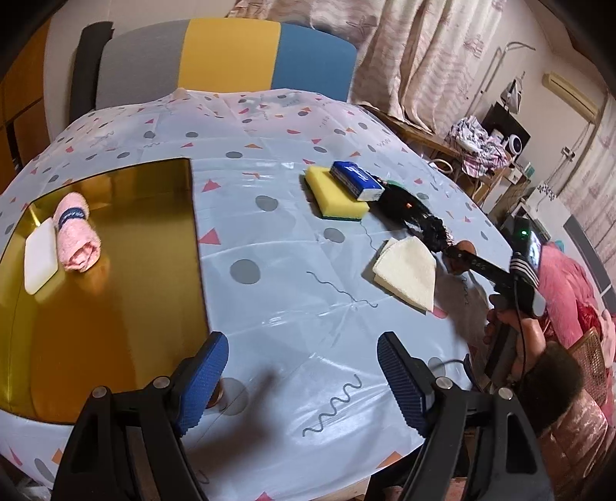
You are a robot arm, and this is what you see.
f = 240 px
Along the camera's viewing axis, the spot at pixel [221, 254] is 24 centimeters out.
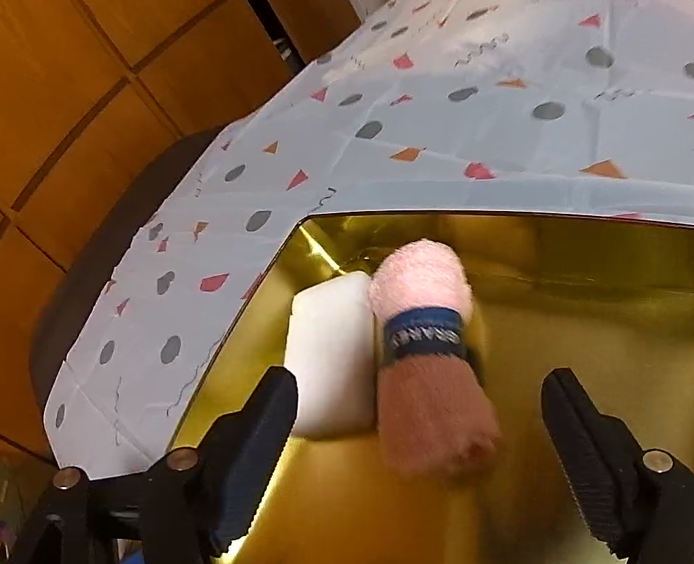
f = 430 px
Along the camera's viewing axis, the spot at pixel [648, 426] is 15 centimeters out.
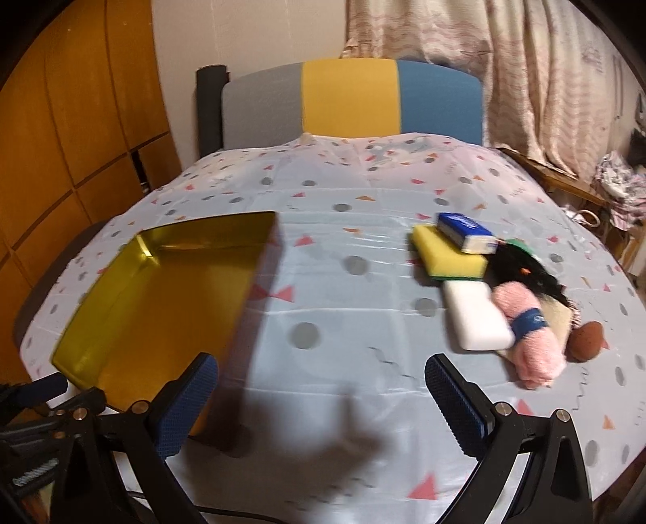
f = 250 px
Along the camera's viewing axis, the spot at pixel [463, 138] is 76 centimeters out.
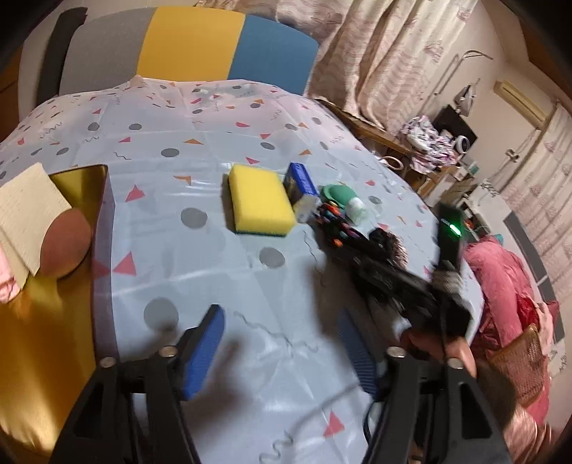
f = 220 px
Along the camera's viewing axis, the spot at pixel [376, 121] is 107 centimeters out.
